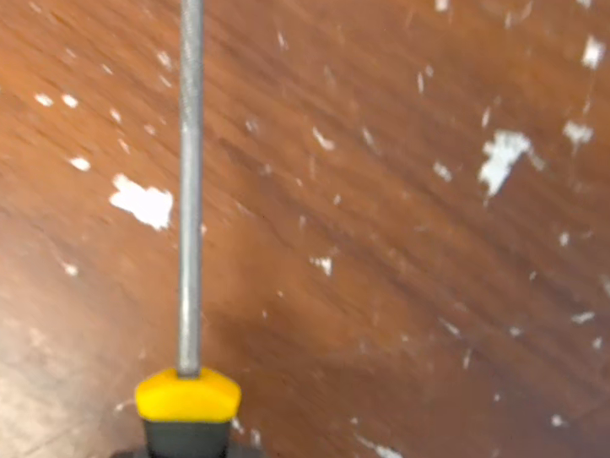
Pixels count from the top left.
Q: Estimate the true distance between pixel (x=149, y=37) and pixel (x=159, y=166). I need it in centimeters.
A: 3
Q: the camera and pixel (x=159, y=166) less than 20 cm apart? Answer yes or no.
A: yes
Q: From this vantage point, how far off is pixel (x=55, y=320)? I need it in centimeters.
A: 13
Q: If you stretched a string from pixel (x=158, y=32) straight to pixel (x=55, y=320), how long would it be? I need it in centimeters.
A: 7
Q: How far are pixel (x=258, y=68) and pixel (x=424, y=430) from each other? I need it in centimeters.
A: 9
